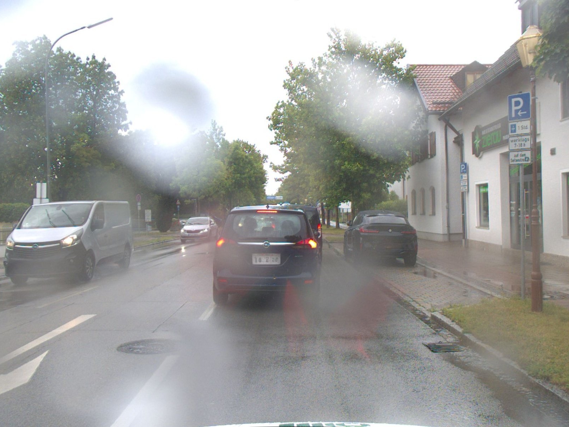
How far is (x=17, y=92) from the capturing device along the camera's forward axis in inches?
1208

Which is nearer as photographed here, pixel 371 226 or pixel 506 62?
pixel 506 62

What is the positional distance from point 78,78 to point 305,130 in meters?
13.8

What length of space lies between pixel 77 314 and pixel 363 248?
9.82 metres

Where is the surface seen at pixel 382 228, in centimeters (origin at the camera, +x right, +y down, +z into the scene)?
(290, 43, 1695)

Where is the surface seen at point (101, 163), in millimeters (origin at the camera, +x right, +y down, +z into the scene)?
(-10067, -2641, 31797)

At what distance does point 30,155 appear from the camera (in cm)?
3036

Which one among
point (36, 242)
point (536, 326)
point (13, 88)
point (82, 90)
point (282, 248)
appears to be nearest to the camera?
point (536, 326)

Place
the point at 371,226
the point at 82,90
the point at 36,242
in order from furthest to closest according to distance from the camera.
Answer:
1. the point at 82,90
2. the point at 371,226
3. the point at 36,242

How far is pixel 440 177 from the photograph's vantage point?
2866 centimetres

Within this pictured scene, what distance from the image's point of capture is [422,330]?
7684mm

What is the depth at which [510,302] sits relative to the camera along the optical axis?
30.5 ft

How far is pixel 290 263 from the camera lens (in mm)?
8961

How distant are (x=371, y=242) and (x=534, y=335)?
1031cm

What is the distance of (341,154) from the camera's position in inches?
1204

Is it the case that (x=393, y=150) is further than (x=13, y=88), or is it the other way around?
(x=13, y=88)

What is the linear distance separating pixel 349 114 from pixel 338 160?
338cm

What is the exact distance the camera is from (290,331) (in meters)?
8.84

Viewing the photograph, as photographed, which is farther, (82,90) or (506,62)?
(82,90)

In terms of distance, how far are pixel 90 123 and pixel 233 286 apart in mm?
28220

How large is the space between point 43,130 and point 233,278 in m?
24.7

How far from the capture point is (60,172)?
109 feet

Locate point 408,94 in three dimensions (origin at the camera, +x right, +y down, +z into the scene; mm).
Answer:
(6609, -6025, 30422)
